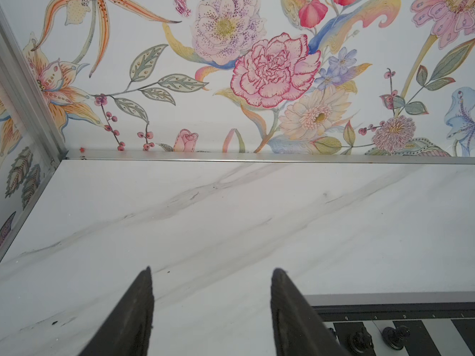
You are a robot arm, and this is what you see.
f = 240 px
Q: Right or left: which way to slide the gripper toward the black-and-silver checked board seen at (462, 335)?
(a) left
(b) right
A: b
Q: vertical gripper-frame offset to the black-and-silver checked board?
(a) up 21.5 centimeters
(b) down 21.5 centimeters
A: b
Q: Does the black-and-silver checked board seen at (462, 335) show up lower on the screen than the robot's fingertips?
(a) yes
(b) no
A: a
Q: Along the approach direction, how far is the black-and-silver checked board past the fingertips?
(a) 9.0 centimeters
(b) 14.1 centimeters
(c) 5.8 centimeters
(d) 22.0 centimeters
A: a
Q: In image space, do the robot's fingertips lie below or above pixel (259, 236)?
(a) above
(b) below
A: b
